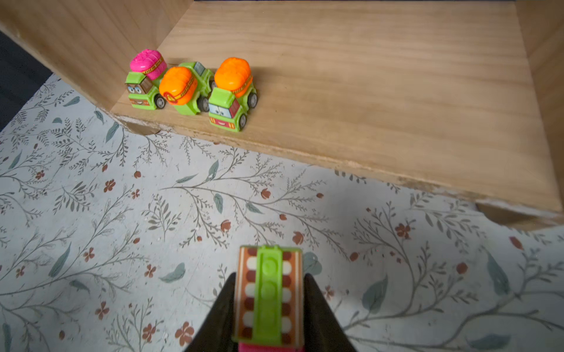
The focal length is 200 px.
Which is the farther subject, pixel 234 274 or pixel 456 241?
pixel 456 241

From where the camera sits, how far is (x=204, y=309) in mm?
183

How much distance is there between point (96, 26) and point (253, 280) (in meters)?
0.262

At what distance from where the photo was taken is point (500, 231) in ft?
0.559

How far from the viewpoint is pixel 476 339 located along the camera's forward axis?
0.146 meters

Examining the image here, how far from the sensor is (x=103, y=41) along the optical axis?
0.198m

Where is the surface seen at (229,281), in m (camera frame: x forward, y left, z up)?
(0.080, 0.017, -0.042)

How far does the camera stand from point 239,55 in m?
0.220

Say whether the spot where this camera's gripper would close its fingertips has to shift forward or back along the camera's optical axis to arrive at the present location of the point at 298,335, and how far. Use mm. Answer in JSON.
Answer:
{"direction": "back", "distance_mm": 27}

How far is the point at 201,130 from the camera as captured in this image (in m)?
0.184

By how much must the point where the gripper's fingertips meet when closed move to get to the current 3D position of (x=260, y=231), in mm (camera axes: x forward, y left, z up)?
(109, 10, -8)

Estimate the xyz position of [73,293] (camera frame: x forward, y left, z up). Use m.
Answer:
(0.209, 0.209, -0.122)

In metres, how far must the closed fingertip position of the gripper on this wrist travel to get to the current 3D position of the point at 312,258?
0.103

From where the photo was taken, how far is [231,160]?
245 mm

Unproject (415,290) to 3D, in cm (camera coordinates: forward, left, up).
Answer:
(16.3, -11.9, -9.3)

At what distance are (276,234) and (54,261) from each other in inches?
10.22

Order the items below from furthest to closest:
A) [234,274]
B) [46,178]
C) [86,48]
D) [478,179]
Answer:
[46,178] > [86,48] > [478,179] > [234,274]

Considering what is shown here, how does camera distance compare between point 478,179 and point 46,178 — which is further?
point 46,178

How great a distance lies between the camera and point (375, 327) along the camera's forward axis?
0.158m

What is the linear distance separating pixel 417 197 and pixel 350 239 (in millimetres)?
78

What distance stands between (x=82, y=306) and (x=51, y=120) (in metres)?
0.311

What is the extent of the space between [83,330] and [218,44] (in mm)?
314

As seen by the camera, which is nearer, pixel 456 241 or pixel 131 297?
pixel 456 241

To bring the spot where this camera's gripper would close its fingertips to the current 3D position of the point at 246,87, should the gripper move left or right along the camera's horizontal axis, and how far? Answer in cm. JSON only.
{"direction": "left", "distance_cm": 2.0}

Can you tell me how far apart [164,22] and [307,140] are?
0.248 meters

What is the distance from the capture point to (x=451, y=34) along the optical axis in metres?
0.183

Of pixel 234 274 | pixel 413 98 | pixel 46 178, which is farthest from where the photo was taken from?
pixel 46 178
